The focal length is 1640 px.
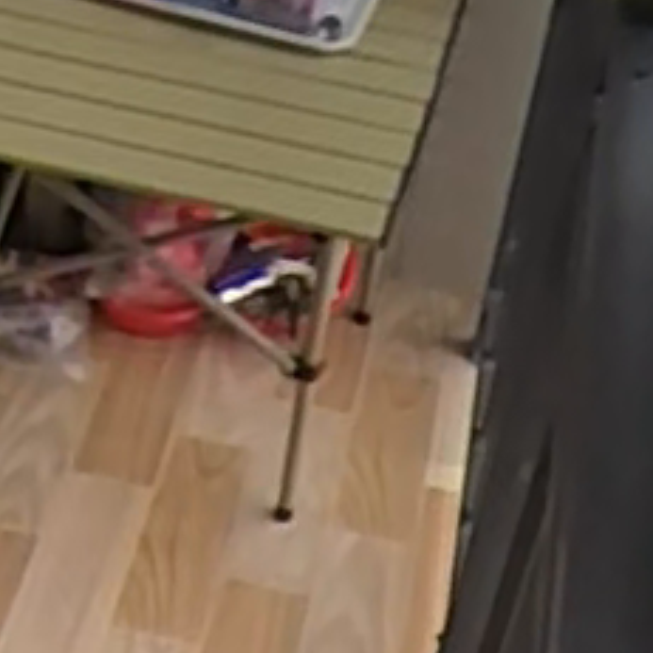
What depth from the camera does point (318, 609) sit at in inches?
71.23

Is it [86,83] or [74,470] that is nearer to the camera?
[86,83]

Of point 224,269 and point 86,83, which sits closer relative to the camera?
point 86,83

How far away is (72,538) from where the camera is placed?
180.6cm

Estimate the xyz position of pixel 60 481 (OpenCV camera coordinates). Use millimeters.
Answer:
(-306, 179, 1878)

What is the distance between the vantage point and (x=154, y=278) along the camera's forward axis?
197.0cm

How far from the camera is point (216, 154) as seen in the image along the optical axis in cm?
158.2

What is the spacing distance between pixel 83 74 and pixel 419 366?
68.6 centimetres

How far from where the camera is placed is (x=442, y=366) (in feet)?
6.939

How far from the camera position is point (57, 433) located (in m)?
1.943

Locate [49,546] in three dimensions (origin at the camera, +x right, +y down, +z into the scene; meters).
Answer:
(-0.305, 0.243, 1.791)

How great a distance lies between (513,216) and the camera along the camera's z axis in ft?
6.568

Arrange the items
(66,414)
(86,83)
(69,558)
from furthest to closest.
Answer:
(66,414)
(69,558)
(86,83)

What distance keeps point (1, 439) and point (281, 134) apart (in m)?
0.562

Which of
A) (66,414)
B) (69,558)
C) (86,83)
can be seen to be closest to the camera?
(86,83)

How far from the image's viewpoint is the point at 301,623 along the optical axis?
177.7 centimetres

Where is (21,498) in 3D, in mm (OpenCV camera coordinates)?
(-347, 196, 1850)

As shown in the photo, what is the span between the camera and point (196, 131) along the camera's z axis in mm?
1597

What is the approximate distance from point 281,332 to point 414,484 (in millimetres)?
268

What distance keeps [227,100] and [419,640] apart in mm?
613

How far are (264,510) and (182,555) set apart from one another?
0.374 feet

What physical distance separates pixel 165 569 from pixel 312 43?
598 mm
